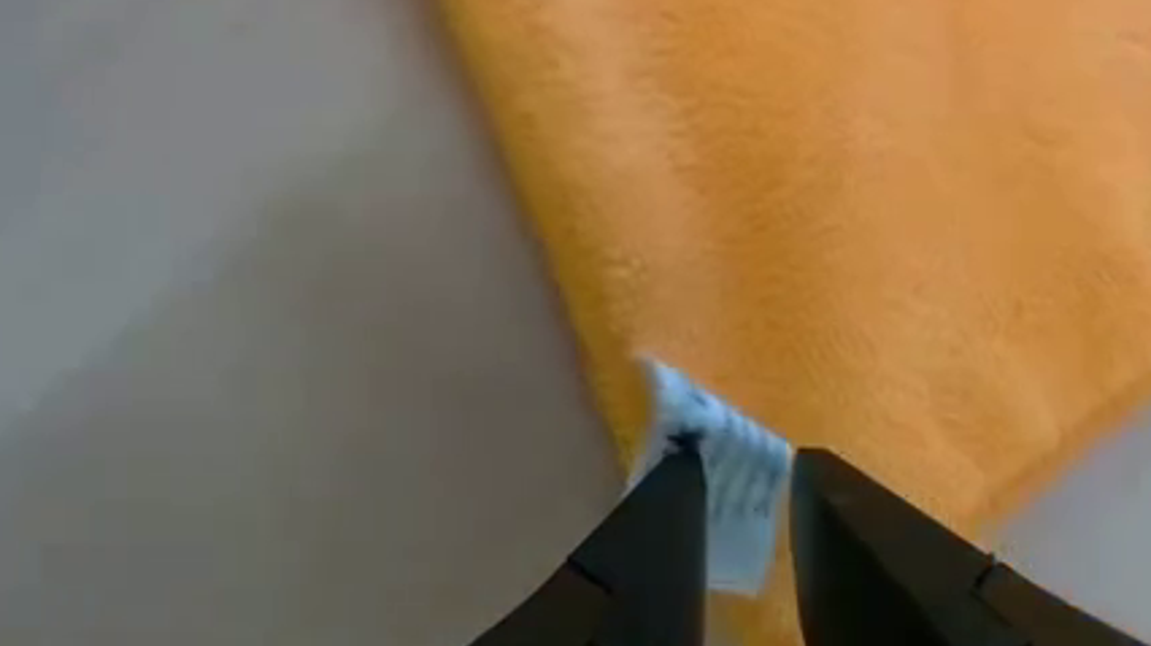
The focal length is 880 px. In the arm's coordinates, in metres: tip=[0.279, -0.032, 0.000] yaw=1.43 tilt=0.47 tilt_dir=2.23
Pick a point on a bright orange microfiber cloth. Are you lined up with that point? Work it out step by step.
Bright orange microfiber cloth: pixel (968, 147)
Spot straight below the gripper: (728, 493)
Error right in the picture ≈ 0.042 m
Error up in the picture ≈ 0.048 m
Picture right, in the arm's axes = (cos(yaw), sin(yaw)) = (cos(1.43), sin(1.43)) = (0.140, 0.990)
Picture up, in the arm's axes = (-sin(yaw), cos(yaw)) = (-0.990, 0.140)
Move = error right × picture right + error up × picture up = 0.042 × (0.140, 0.990) + 0.048 × (-0.990, 0.140) = (-0.042, 0.048) m
Target = tip + move = (0.279, -0.032) + (-0.042, 0.048) = (0.237, 0.016) m
Distance to move = √((-0.042)² + 0.048²) = 0.064 m
Lined up (within 0.02 m)? 0.064 ≥ 0.02, so no
